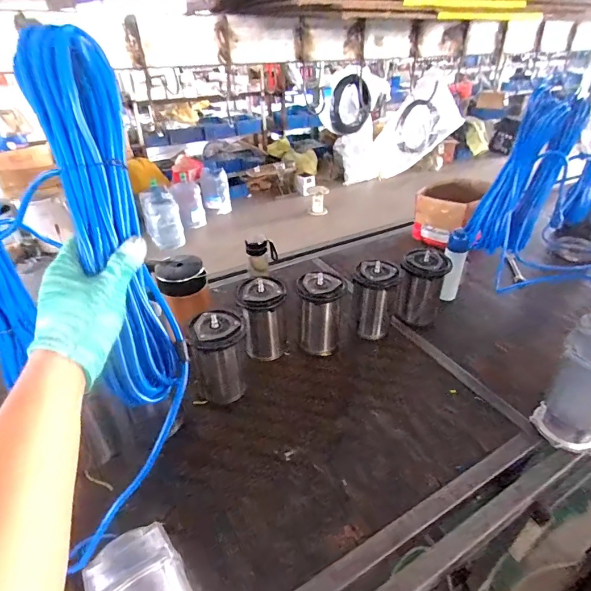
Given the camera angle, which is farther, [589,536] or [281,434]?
[589,536]

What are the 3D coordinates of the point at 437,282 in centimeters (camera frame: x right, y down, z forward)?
(40.8, -3.8, 111.7)

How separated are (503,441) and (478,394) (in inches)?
4.86

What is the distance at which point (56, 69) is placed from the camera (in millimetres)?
345

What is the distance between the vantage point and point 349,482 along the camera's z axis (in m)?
0.87

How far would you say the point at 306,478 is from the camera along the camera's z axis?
864mm

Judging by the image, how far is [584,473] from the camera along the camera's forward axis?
5.172 feet

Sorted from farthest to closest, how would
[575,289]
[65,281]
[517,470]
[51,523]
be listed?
1. [575,289]
2. [517,470]
3. [65,281]
4. [51,523]

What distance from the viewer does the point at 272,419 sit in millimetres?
958

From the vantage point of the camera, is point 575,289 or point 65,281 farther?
point 575,289

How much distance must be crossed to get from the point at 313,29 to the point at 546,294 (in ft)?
3.55

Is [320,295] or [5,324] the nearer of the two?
[5,324]

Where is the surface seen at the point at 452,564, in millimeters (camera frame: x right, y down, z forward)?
(491, 840, 1214)

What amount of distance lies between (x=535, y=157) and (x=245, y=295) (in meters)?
0.75

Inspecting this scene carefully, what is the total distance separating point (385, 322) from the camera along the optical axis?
3.861 feet

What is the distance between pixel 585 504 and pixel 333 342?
135.9 cm

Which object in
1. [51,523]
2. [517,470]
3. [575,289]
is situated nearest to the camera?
[51,523]

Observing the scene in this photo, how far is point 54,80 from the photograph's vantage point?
346mm

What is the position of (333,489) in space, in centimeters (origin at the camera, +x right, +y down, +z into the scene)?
(8.3, 42.1, 84.2)

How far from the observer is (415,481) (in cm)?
85.5

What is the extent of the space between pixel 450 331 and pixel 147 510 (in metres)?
0.94

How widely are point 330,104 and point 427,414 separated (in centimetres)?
81.2

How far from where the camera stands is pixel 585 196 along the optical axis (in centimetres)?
111.3
